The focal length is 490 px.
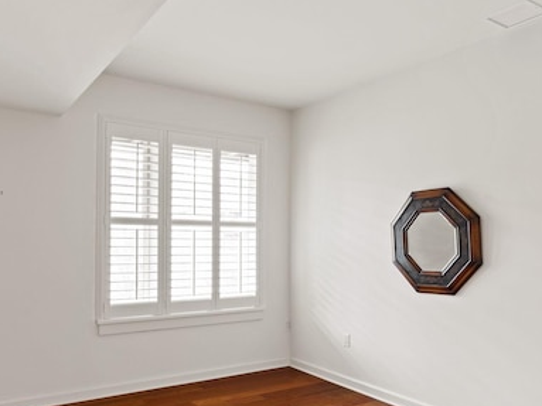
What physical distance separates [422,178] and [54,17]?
2.67 metres

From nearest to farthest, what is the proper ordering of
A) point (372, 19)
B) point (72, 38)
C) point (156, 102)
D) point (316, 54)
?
point (72, 38) → point (372, 19) → point (316, 54) → point (156, 102)

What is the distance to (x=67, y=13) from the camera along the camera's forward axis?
224 cm

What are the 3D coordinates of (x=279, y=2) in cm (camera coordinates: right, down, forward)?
(5, -114, 292)

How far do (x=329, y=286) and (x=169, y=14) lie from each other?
2683mm

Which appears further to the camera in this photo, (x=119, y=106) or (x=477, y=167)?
(x=119, y=106)

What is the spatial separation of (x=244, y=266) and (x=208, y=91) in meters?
1.68

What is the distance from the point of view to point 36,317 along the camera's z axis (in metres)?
3.72

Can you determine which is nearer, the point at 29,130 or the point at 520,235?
the point at 520,235

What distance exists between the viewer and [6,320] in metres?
3.60

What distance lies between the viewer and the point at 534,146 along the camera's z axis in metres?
3.09

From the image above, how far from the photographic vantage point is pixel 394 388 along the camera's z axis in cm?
386

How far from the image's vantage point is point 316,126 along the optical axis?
4839 millimetres

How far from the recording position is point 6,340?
359 centimetres

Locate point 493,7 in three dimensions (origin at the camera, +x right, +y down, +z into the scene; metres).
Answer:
(1.28, -1.12, 2.95)

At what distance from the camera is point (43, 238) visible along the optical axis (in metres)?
3.79

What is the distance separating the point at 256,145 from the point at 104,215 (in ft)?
5.43

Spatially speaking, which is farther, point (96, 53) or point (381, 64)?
point (381, 64)

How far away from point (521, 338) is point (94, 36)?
302 centimetres

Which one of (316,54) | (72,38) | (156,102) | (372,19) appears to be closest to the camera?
(72,38)

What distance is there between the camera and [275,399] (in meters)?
3.91

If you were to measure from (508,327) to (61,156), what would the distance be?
3.49m

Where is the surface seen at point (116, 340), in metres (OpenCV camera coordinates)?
(-1.30, 1.16, 4.04)
